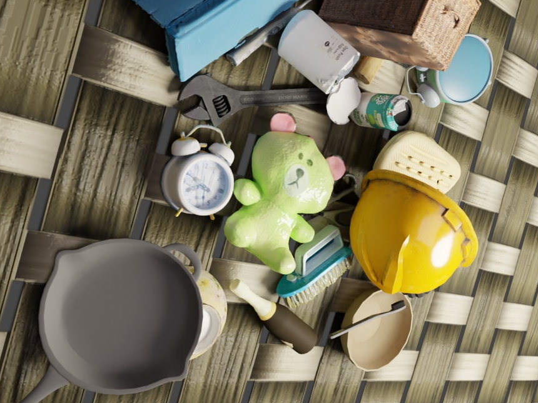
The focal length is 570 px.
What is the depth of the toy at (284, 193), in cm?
82.2
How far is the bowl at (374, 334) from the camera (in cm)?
101.8
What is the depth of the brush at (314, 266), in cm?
90.3
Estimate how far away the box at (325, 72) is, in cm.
83.1
